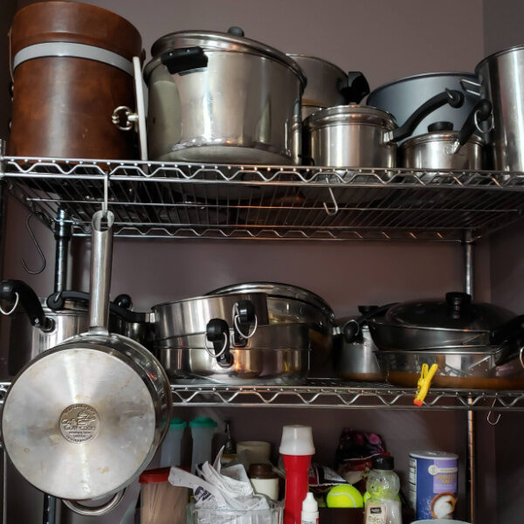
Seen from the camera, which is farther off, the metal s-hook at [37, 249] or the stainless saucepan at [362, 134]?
The metal s-hook.

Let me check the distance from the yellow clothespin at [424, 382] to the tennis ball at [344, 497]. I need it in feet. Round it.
About 1ft.

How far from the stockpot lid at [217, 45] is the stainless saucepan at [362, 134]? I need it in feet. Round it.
About 1ft.

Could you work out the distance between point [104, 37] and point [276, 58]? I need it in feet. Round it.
About 1ft.

